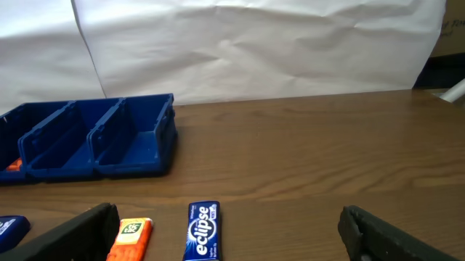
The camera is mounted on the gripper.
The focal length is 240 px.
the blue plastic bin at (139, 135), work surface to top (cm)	8.3
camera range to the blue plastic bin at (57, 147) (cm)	40.2
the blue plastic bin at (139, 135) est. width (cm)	14.4
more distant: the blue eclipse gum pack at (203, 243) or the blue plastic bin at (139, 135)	blue plastic bin
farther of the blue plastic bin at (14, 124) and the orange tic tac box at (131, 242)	blue plastic bin
